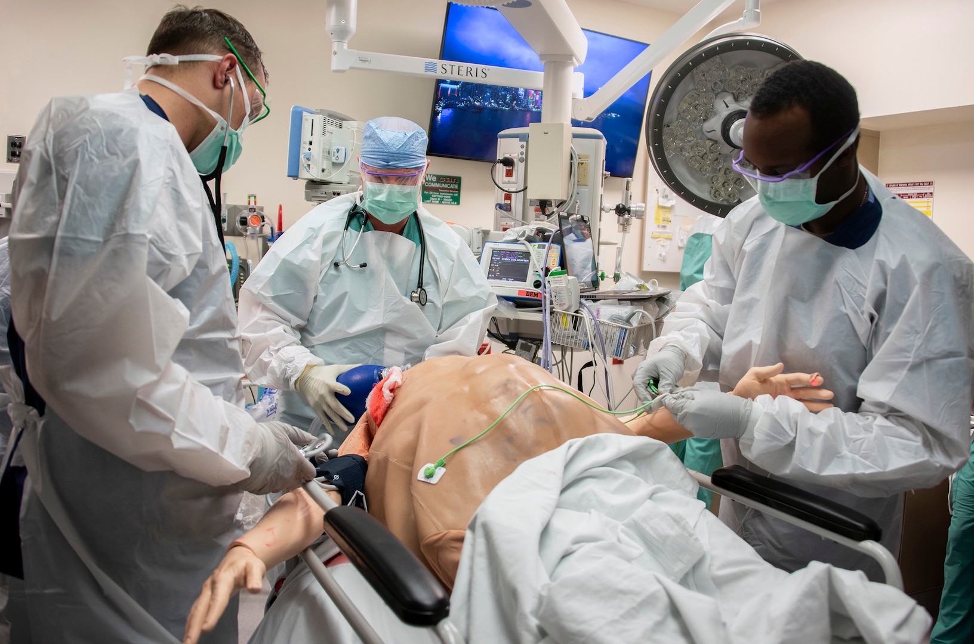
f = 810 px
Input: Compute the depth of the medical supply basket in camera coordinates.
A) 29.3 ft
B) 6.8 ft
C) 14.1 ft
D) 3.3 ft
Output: B)
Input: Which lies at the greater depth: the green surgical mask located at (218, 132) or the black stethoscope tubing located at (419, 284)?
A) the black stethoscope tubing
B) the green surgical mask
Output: A)
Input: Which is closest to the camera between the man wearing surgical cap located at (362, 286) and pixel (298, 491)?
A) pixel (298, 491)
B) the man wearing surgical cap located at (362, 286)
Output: A)
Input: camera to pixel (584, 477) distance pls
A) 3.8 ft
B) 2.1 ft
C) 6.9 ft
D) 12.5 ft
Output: A)
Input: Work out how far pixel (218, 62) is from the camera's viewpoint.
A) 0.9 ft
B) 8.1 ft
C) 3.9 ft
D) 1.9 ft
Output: C)
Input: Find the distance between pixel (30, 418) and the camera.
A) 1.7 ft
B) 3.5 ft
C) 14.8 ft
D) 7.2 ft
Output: B)
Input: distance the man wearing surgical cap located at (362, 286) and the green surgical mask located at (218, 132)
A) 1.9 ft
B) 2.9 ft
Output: A)
